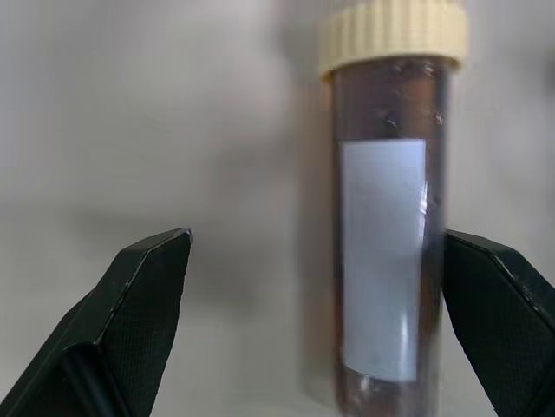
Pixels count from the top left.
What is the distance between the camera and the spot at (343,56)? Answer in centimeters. 7.7
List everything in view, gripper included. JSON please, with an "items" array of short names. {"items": ["capped tube with a blank label", "two gripper fingers", "pale surface"]}
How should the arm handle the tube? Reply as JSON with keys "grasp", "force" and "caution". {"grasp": "close the fingers on opposite sides of the tube body, below the cap", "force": "gentle", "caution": "could be glass, so don't squeeze hard or knock it, and avoid twisting the cap"}
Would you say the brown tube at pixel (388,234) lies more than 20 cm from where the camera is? No
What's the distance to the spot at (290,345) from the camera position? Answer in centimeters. 11.0
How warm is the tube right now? Can't tell its temperature from a photo.
